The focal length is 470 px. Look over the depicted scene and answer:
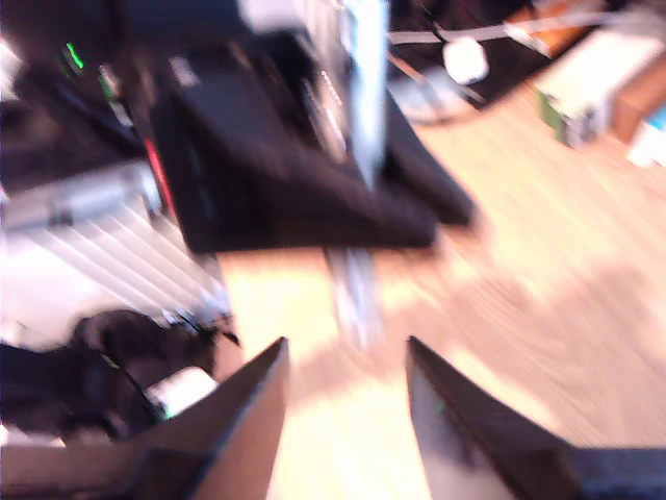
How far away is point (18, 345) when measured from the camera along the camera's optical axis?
1.294ft

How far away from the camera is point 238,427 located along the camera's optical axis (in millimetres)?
87

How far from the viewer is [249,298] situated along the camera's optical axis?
0.569 m

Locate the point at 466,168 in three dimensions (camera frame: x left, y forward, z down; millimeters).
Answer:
(-150, 557, -96)

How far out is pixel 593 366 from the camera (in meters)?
0.394

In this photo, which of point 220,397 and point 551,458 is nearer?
point 551,458

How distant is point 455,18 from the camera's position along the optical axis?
0.682m

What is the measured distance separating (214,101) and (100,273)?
116.7 cm

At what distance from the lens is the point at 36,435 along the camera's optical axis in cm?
41.3

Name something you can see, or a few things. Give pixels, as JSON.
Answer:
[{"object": "pointer", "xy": [363, 93]}]

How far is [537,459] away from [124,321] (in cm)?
129.0

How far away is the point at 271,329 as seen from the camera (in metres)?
0.533

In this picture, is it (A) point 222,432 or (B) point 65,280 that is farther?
(B) point 65,280

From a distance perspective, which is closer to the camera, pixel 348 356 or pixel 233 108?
pixel 233 108

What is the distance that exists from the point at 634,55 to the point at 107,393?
61.6cm

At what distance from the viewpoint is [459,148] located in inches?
22.79

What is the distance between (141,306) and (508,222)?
112.9cm

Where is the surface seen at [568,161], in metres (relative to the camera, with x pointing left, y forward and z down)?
(-0.246, 0.511, -0.094)
